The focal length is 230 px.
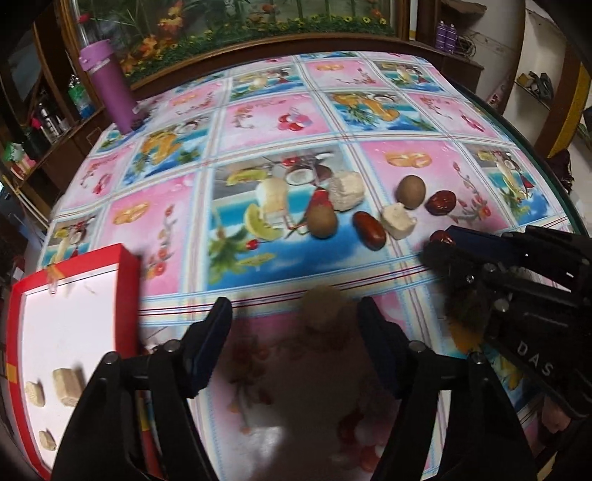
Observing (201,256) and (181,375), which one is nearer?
(181,375)

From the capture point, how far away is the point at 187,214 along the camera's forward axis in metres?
0.182

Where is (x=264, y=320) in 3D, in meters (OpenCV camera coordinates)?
(-0.017, 0.046, 0.131)

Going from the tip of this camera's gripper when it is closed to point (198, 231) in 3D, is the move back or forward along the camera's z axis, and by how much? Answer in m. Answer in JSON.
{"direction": "forward", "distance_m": 0.040}

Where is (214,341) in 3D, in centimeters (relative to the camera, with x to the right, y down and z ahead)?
(-3.4, 4.1, 8.6)

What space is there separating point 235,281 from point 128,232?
133mm

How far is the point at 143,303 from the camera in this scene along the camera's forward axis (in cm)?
14.2

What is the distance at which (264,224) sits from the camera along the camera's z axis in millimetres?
167

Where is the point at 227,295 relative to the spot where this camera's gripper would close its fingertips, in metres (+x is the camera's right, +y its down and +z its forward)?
(-0.043, -0.001, 0.010)

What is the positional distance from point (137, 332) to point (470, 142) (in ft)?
1.335

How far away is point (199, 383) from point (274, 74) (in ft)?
1.504

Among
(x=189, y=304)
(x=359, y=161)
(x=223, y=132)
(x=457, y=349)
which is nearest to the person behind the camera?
(x=457, y=349)

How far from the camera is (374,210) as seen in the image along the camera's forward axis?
16.4cm

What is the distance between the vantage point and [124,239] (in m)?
0.177

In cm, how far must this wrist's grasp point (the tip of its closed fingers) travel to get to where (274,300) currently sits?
1.3

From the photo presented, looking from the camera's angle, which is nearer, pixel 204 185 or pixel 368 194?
pixel 368 194

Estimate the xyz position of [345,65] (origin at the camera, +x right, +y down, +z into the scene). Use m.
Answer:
(0.102, -0.351, 0.338)

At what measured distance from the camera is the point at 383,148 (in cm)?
20.2

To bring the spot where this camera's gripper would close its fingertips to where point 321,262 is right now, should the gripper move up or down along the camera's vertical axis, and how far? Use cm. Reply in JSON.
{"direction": "up", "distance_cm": 2.3}

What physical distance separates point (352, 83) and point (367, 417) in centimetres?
42.6

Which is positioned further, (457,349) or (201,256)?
(201,256)

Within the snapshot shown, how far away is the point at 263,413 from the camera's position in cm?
10.1

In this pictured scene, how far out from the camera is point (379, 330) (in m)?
0.085

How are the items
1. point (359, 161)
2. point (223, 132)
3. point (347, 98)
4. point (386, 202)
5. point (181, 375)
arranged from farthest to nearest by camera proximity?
point (347, 98)
point (223, 132)
point (359, 161)
point (386, 202)
point (181, 375)

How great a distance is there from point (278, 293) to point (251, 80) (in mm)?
397

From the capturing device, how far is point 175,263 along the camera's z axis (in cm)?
15.8

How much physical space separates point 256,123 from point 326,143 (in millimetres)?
98
